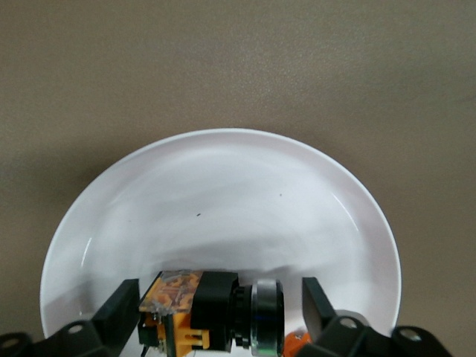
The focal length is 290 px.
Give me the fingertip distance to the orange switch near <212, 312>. Roughly 4 cm.
